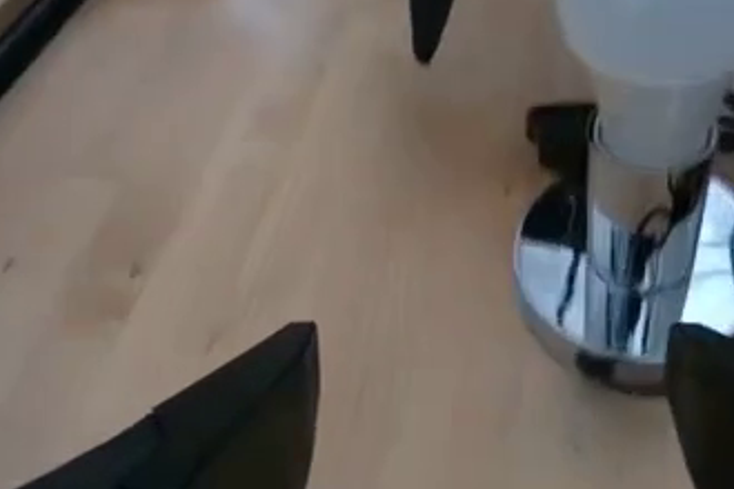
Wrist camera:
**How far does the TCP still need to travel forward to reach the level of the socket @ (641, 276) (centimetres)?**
The socket @ (641, 276): 15.0 cm.

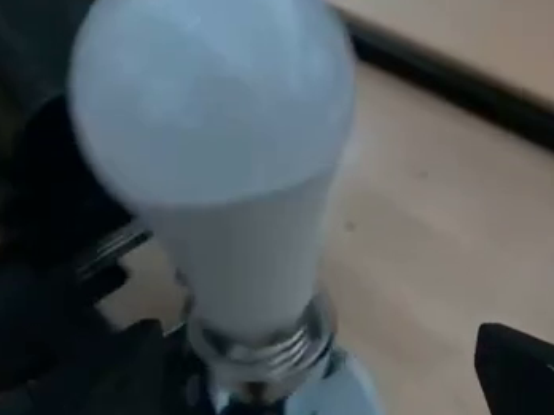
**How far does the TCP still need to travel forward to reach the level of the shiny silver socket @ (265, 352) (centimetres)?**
The shiny silver socket @ (265, 352): 2.8 cm.

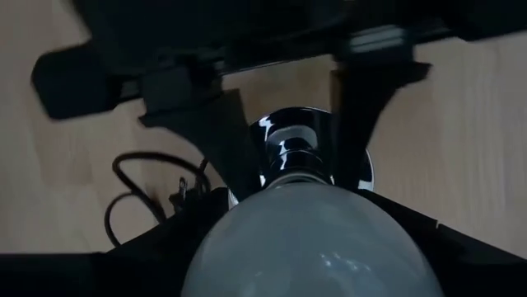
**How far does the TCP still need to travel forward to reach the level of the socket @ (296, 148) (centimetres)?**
The socket @ (296, 148): 6.1 cm.

